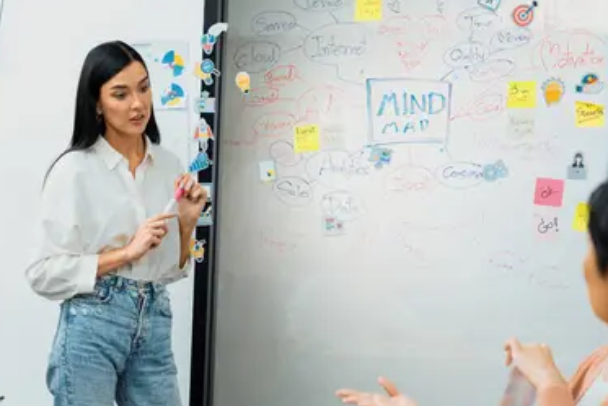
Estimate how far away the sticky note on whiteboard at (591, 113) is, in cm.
323.6
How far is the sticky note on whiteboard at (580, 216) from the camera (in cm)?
323.0
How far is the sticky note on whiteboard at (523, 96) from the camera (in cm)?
329.1
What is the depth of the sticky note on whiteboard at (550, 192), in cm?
326.8
